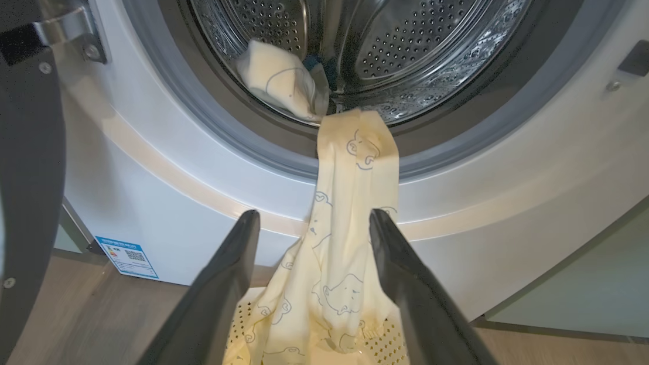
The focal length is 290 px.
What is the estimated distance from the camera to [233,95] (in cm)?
28.9

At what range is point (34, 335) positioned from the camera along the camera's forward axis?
1.372 feet

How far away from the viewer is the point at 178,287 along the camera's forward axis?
500mm

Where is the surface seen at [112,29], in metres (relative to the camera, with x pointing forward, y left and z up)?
(0.205, 0.162, 0.117)

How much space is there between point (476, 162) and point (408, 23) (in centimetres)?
35.6

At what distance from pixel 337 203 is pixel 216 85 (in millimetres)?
165

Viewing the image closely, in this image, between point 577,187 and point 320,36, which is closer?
point 577,187

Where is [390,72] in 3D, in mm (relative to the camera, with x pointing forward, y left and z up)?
(567, -130, 218)

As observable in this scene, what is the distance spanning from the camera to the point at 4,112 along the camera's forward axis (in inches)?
6.03

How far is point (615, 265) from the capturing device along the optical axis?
0.33 meters

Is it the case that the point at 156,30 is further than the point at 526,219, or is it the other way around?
the point at 526,219

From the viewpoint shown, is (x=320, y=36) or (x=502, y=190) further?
(x=320, y=36)

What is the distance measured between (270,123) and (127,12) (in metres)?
0.15

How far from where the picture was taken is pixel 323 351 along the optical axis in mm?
452

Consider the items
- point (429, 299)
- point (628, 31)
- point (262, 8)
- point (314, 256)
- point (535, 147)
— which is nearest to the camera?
point (429, 299)

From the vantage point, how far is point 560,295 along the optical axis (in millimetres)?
394

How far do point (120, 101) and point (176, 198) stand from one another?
111mm

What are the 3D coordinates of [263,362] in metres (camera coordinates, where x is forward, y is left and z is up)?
(0.404, 0.086, -0.254)

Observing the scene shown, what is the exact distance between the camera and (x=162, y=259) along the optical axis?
0.41 m

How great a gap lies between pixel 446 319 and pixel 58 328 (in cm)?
61.4

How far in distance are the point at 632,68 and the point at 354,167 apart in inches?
8.50

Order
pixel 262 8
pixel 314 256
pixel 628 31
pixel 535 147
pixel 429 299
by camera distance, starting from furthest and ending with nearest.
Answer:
pixel 262 8 > pixel 314 256 > pixel 535 147 > pixel 628 31 > pixel 429 299

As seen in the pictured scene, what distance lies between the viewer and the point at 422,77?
0.54 metres
